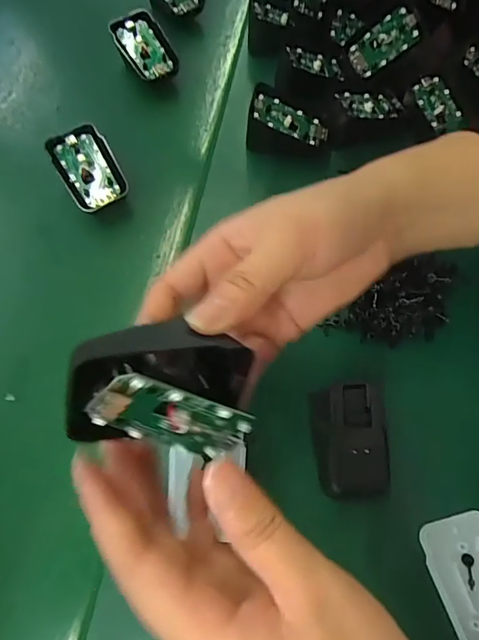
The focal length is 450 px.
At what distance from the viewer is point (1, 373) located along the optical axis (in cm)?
72.6

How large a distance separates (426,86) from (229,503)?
0.379 metres

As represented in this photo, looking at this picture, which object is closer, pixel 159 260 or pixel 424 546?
pixel 424 546

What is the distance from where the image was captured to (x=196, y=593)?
0.491 ft

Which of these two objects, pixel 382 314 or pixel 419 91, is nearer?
pixel 382 314

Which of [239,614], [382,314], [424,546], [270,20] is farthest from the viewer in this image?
[270,20]

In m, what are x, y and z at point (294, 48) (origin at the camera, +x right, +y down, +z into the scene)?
(0.049, -0.239, 0.395)

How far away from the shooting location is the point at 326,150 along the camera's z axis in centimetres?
37.4

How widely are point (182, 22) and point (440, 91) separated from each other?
0.276 meters

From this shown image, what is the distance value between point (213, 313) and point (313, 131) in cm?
25.5

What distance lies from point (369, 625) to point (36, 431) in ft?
2.286

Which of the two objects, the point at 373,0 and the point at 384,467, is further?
the point at 373,0

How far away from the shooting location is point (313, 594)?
5.59 inches

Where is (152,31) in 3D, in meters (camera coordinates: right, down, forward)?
(-0.081, -0.268, 0.418)

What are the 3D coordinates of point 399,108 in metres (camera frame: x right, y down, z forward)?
(0.139, -0.182, 0.388)

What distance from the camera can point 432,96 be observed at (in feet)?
1.244

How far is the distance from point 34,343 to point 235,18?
57.2 cm

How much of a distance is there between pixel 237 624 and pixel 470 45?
47.2 centimetres

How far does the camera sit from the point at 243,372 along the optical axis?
0.187m

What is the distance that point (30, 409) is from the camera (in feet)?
2.416

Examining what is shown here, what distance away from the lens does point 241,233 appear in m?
0.214

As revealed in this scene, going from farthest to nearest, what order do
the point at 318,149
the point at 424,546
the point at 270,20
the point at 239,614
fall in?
the point at 270,20 > the point at 318,149 > the point at 424,546 > the point at 239,614

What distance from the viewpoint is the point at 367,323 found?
1.048 feet
